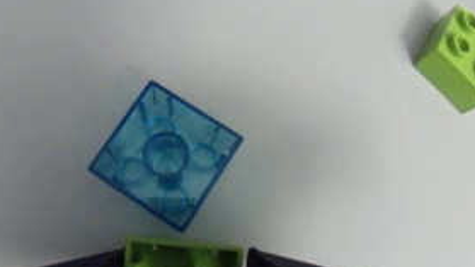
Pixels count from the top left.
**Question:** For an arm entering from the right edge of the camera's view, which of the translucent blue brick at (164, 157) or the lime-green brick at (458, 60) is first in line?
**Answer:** the lime-green brick

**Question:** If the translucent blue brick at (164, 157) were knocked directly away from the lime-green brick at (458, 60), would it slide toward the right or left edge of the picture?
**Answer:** left

